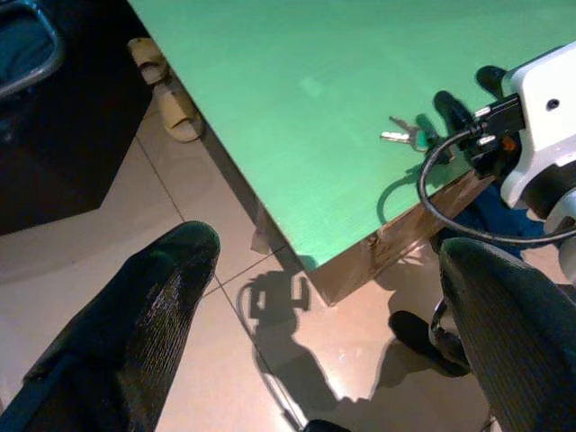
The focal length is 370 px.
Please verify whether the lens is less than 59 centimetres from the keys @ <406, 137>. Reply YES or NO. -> YES
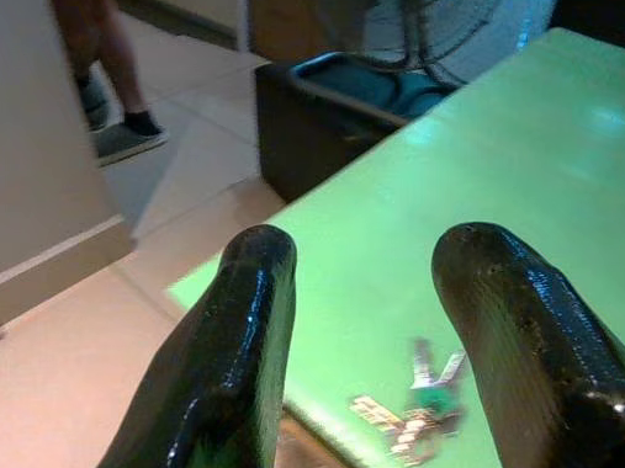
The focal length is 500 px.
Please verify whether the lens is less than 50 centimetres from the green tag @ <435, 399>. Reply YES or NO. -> YES
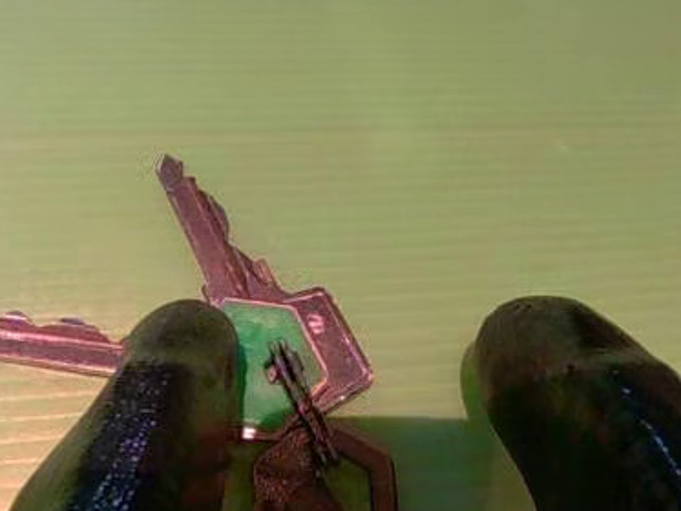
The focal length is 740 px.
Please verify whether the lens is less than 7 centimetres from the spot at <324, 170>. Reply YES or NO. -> NO
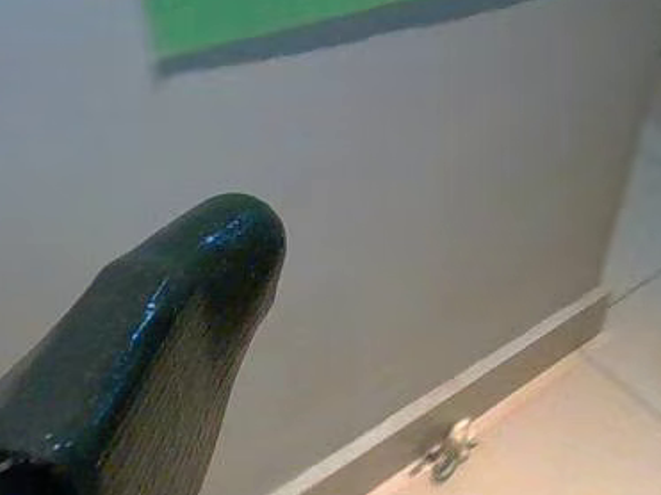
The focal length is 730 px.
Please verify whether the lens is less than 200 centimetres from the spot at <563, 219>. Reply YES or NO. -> YES
